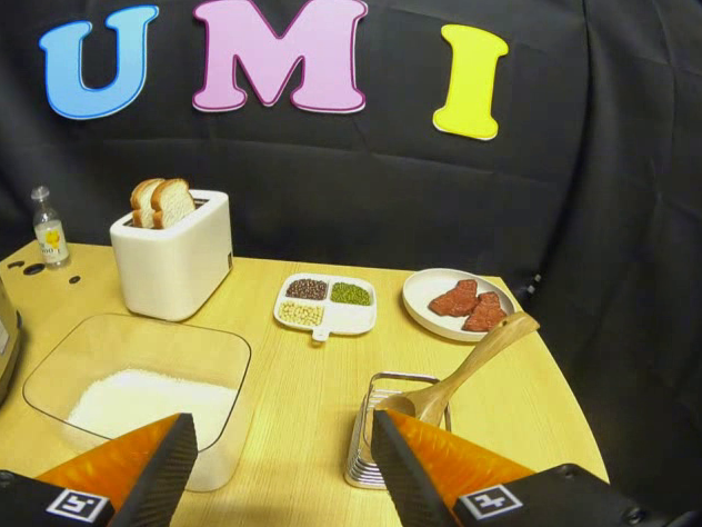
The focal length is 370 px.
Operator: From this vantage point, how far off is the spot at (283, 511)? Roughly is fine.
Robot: About 0.24 metres
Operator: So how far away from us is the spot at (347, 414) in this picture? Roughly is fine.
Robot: About 0.37 metres
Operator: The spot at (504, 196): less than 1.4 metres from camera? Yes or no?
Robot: Yes
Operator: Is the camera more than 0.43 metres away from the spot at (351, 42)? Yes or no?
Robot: Yes
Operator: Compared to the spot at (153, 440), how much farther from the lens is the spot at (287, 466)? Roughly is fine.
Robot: About 0.19 metres
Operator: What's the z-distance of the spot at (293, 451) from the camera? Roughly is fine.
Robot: About 0.31 metres
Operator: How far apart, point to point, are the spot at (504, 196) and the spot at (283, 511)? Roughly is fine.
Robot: About 0.82 metres
